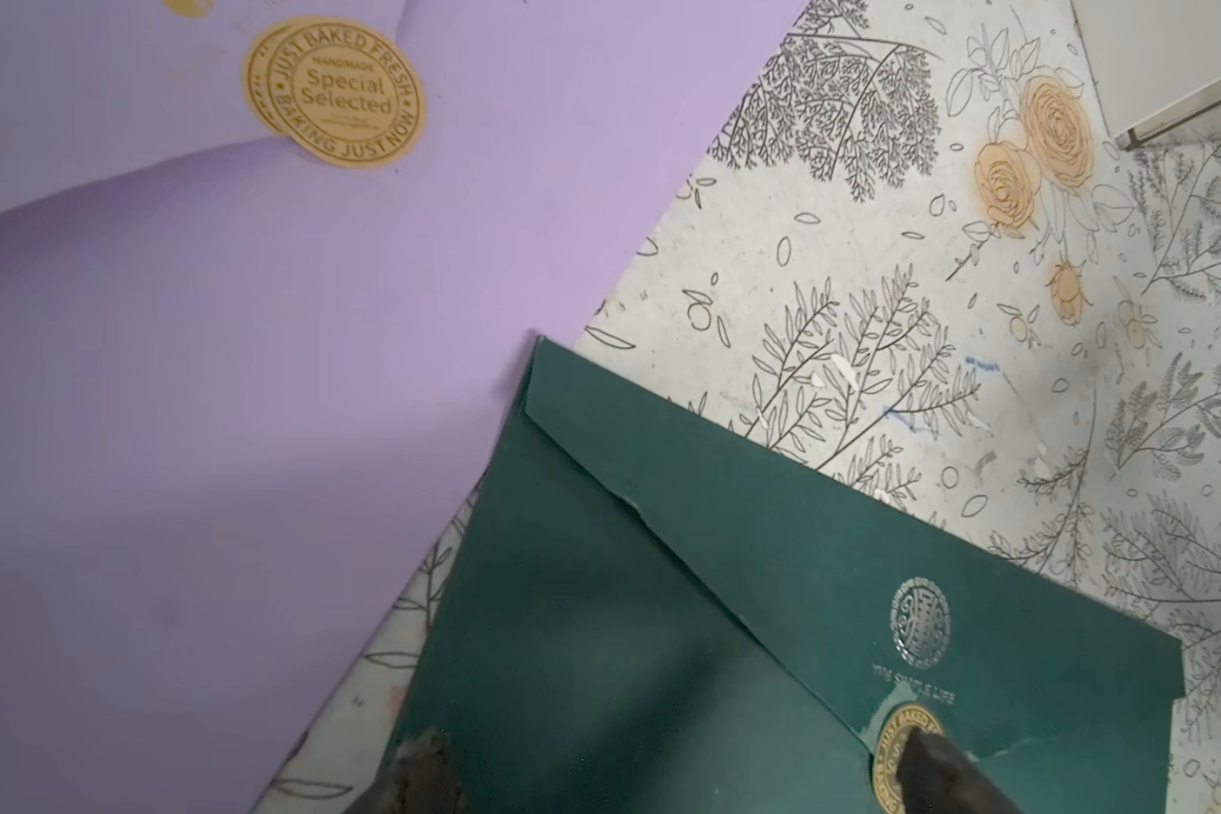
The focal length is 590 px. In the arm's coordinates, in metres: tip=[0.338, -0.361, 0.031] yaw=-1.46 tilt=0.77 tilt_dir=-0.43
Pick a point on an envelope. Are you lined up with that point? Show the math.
Envelope: pixel (672, 659)
Spot straight below the gripper: (630, 732)
Error right in the picture ~ 0.008 m
Error up in the picture ~ 0.012 m
Picture right, in the arm's axes = (cos(yaw), sin(yaw)) = (cos(-1.46), sin(-1.46)) = (0.111, -0.994)
Picture up, in the arm's axes = (-sin(yaw), cos(yaw)) = (0.994, 0.111)
Move = error right * picture right + error up * picture up = 0.008 * (0.111, -0.994) + 0.012 * (0.994, 0.111) = (0.013, -0.007) m
Goal = tip + move = (0.338, -0.361) + (0.013, -0.007) = (0.351, -0.368) m
Distance to move = sqrt(0.013**2 + (-0.007)**2) = 0.015 m
Lined up (within 0.02 m)? 0.015 < 0.02, so yes
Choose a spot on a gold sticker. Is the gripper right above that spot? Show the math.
Gold sticker: pixel (330, 80)
Spot straight below the gripper: (630, 732)
Error right in the picture ~ -0.057 m
Error up in the picture ~ 0.108 m
Picture right, in the arm's axes = (cos(yaw), sin(yaw)) = (cos(-1.46), sin(-1.46)) = (0.111, -0.994)
Picture up, in the arm's axes = (-sin(yaw), cos(yaw)) = (0.994, 0.111)
Move = error right * picture right + error up * picture up = -0.057 * (0.111, -0.994) + 0.108 * (0.994, 0.111) = (0.101, 0.069) m
Goal = tip + move = (0.338, -0.361) + (0.101, 0.069) = (0.439, -0.292) m
Distance to move = sqrt(0.101**2 + 0.069**2) = 0.122 m
Lined up (within 0.02 m)? 0.122 >= 0.02, so no
